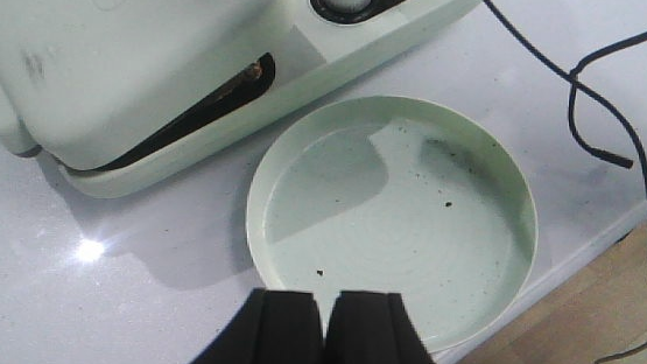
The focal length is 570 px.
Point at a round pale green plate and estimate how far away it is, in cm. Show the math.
Pixel: (385, 193)
Edge pixels: (255, 175), (531, 256)
Span in the image = sqrt((531 - 255)^2 + (256 - 175)^2) = 288 px
True span: about 18.3 cm
Depth = focal length * true span / span in the image = 570 * 18.3 / 288 = 36.2 cm
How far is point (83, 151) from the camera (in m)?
0.305
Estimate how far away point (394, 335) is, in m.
0.097
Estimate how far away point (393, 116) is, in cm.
41.2
